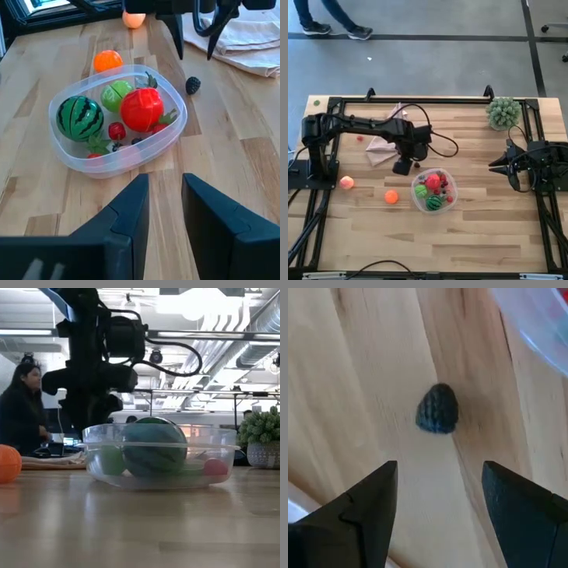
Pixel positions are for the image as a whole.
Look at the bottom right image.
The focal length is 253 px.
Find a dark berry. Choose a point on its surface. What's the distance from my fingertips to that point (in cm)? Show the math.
Where the fingertips would meet: at (445, 475), depth ≈ 11.0 cm
Dark berry: at (437, 409), depth ≈ 13.4 cm
Forward = object depth - fingertip depth = 13.4 - 11.0 = 2.4 cm
Right of the fingertips ≈ -0.2 cm
Down from the fingertips ≈ -3.1 cm
Straight-line distance = sqrt(forward^2 + right^2 + down^2) = sqrt(2.4^2 + (-0.2)^2 + (-3.1)^2) = 3.9 cm
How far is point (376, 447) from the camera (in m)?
0.155
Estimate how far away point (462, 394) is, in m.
0.151
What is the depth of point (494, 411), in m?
0.153
